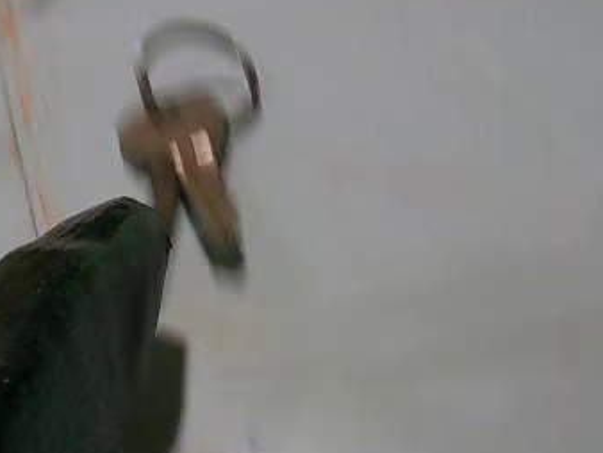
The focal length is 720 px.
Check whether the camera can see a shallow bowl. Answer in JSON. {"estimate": false}
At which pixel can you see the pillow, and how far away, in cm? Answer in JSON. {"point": null, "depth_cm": null}
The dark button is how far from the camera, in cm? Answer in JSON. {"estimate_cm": null}
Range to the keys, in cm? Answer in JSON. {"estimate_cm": 14.8}
